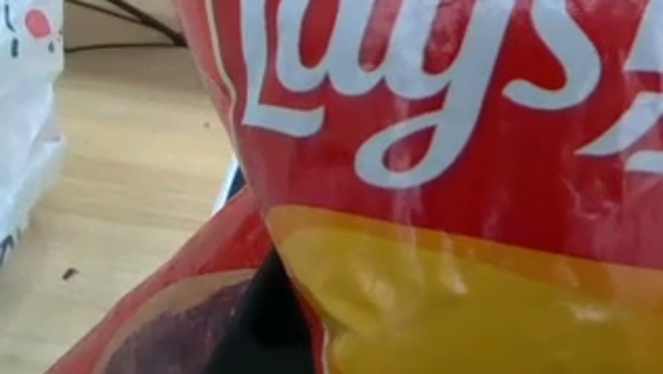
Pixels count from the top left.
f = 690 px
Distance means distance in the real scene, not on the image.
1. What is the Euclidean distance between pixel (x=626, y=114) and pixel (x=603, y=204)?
0.3 inches
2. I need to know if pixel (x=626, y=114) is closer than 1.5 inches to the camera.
No
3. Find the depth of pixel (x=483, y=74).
2.3 inches
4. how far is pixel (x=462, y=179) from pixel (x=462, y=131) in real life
0.2 inches
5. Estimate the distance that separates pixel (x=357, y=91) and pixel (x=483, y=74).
0.5 inches
